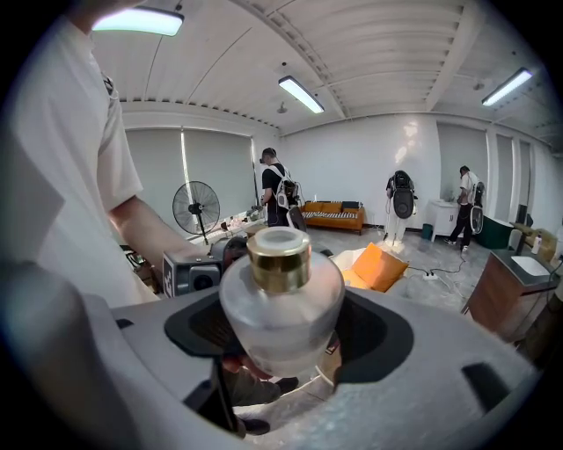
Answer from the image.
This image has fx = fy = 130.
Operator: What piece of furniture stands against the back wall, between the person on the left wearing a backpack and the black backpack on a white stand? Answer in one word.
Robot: Sofa
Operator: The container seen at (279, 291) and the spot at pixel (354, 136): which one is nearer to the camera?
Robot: The container seen at (279, 291).
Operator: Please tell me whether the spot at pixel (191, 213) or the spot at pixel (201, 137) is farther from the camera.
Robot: The spot at pixel (201, 137).
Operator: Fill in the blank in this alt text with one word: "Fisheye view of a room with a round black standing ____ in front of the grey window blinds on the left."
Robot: Fan
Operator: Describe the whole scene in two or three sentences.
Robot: A fisheye view shows a white-walled room with a ribbed white ceiling, bright strip lights and a grey floor. A translucent bottle-like object with a gold-coloured collar is held in the foreground, and someone in a white top is close by on the left. Further back, two people wearing backpacks stand near the walls, with an orange sofa, a fan and a backpack on a white stand also in view.
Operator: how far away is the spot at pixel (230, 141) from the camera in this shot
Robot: About 2.9 m.
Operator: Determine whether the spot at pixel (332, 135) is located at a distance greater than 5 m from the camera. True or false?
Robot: False.
